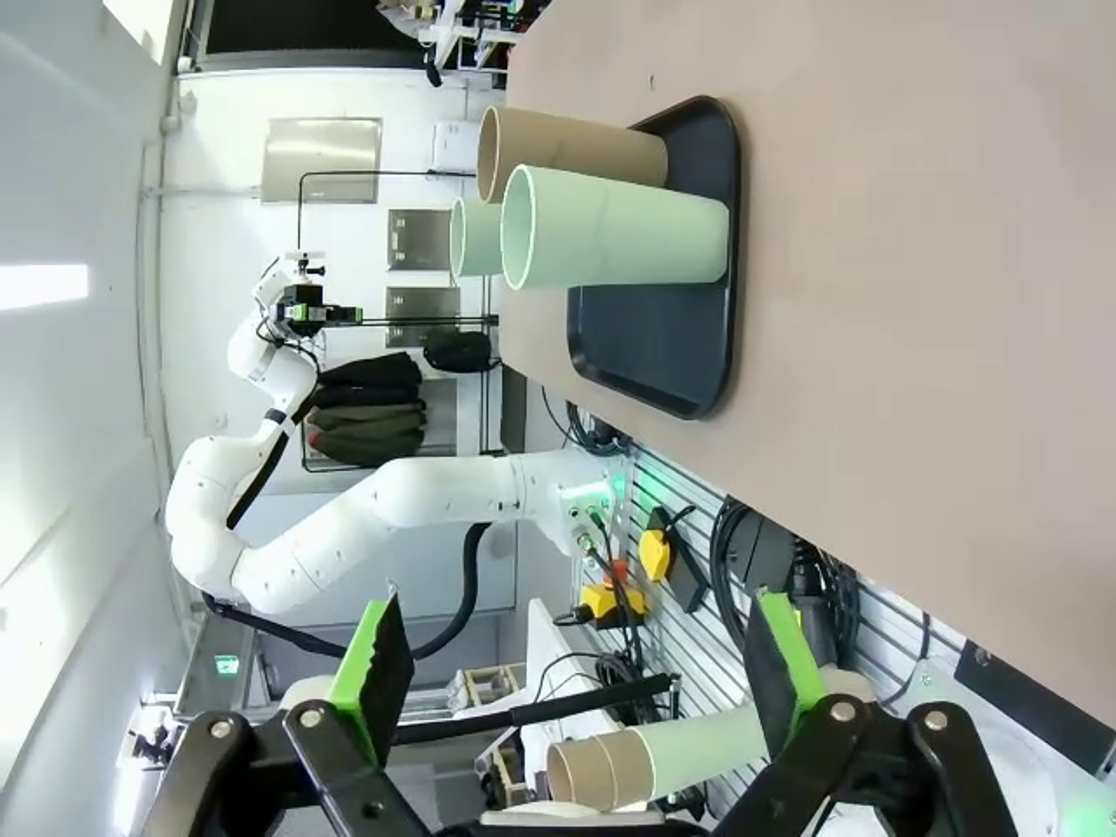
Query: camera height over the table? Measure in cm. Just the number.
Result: 27.2
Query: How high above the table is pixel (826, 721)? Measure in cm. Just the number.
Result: 20.5
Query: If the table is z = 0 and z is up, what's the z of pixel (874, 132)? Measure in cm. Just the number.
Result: 0.0
